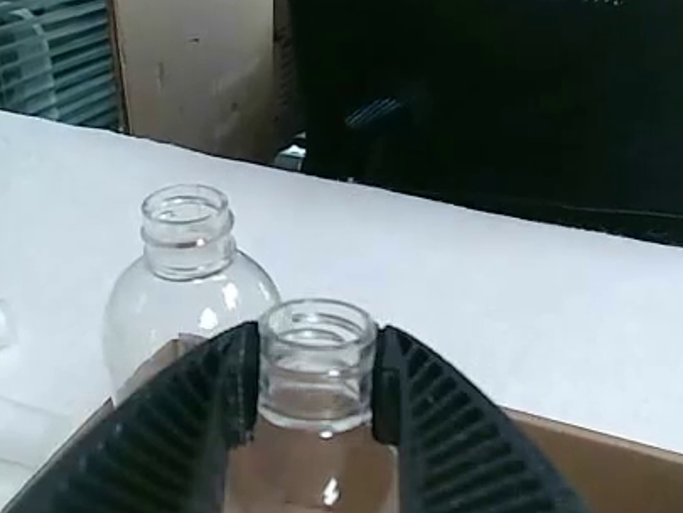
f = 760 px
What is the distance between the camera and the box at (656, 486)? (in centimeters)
22.9 cm

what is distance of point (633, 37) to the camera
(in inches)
21.9 in

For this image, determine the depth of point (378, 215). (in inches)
21.0 in

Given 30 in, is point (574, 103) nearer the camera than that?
yes

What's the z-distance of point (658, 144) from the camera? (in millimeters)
589 mm

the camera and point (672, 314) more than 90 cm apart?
no

